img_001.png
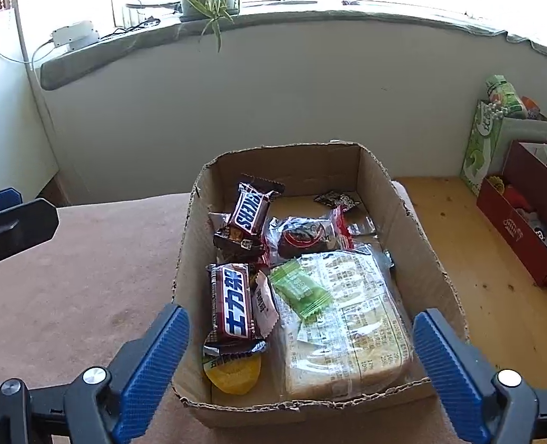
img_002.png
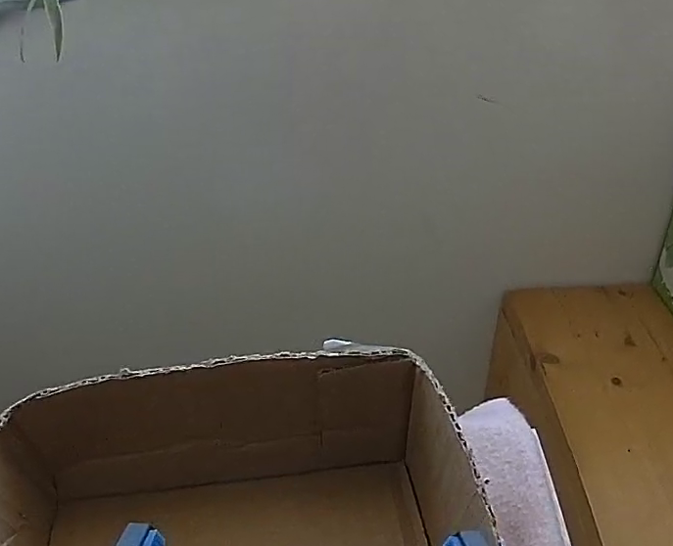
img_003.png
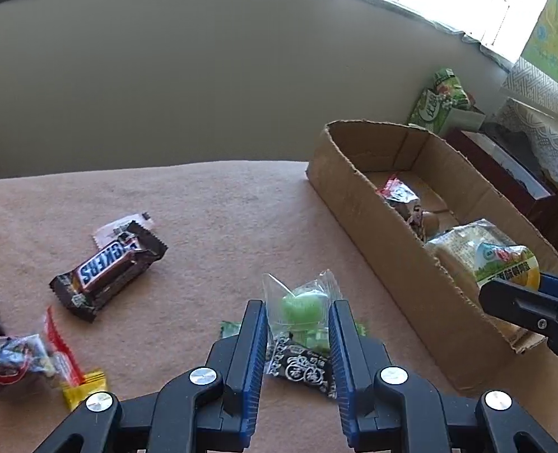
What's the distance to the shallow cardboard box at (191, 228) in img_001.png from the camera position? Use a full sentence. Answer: The shallow cardboard box at (191, 228) in img_001.png sits 25.3 centimetres from the camera.
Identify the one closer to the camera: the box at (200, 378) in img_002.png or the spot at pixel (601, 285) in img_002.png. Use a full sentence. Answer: Checking the box at (200, 378) in img_002.png against the spot at pixel (601, 285) in img_002.png, the one with less depth is the box at (200, 378) in img_002.png.
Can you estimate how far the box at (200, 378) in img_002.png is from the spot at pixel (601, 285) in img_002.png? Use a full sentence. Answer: The estimated distance from the box at (200, 378) in img_002.png to the spot at pixel (601, 285) in img_002.png is 66.4 centimetres.
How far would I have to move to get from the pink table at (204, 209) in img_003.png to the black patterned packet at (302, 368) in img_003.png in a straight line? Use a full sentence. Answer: The segment joining the pink table at (204, 209) in img_003.png and the black patterned packet at (302, 368) in img_003.png has a length of 15.5 centimetres.
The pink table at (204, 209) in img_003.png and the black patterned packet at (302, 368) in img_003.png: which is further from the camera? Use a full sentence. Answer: In terms of distance to the camera, between the pink table at (204, 209) in img_003.png and the black patterned packet at (302, 368) in img_003.png the larger belongs to the pink table.
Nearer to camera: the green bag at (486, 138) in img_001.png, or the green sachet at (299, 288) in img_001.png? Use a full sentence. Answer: In the comparison between the green bag at (486, 138) in img_001.png and the green sachet at (299, 288) in img_001.png, the closer to the camera is the green sachet.
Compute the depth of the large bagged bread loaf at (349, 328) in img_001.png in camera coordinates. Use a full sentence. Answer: Measured from the camera, the large bagged bread loaf at (349, 328) in img_001.png is 18.6 centimetres away.
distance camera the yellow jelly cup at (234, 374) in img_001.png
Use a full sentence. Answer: The yellow jelly cup at (234, 374) in img_001.png has a depth from the camera of 19.1 centimetres.
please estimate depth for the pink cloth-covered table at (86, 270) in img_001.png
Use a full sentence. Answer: Looking through the camera, the pink cloth-covered table at (86, 270) in img_001.png is about 31.1 centimetres away.
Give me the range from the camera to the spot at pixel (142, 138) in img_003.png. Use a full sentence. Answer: The camera's distance to the spot at pixel (142, 138) in img_003.png comes out to 67.2 centimetres.
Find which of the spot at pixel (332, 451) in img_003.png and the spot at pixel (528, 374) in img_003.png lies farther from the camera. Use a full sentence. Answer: Given the spot at pixel (332, 451) in img_003.png and the spot at pixel (528, 374) in img_003.png, the farther one from the lens is the spot at pixel (528, 374) in img_003.png.
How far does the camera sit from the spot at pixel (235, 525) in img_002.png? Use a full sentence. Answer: Along the camera's viewing axis, the spot at pixel (235, 525) in img_002.png is 21.9 centimetres out.
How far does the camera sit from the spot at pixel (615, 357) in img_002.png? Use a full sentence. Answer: Relative to the camera, the spot at pixel (615, 357) in img_002.png sits at a depth of 63.6 centimetres.
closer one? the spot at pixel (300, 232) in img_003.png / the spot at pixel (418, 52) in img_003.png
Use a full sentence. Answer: Of the two, the spot at pixel (300, 232) in img_003.png and the spot at pixel (418, 52) in img_003.png, the one nearest the camera is the spot at pixel (300, 232) in img_003.png.
